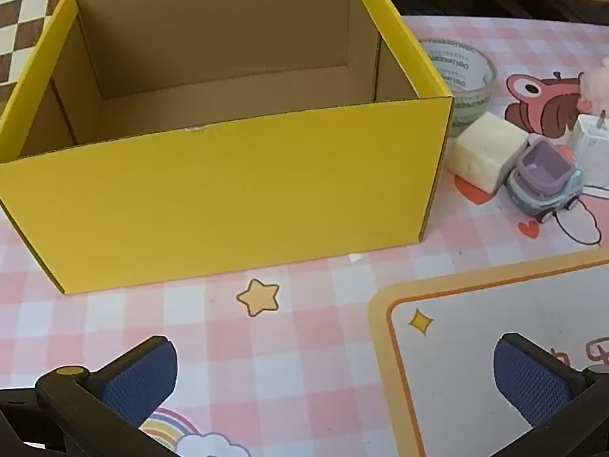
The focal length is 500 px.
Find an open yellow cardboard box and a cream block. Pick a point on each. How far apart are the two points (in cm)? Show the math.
Open yellow cardboard box: pixel (228, 185), depth ≈ 24.8 cm
Cream block: pixel (486, 152), depth ≈ 34.5 cm
Difference in the image plane ≈ 16.4 cm
Depth difference = 34.5 - 24.8 = 9.7 cm
Straight-line distance = sqrt(difference in the image plane^2 + depth difference^2) = sqrt(16.4^2 + 9.7^2) = 19.1 cm
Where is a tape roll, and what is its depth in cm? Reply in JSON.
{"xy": [460, 76], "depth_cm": 43.3}
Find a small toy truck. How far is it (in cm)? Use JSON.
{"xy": [544, 179], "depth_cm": 33.3}
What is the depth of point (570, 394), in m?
0.092
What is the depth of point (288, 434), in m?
0.246
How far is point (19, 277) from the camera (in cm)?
29.7
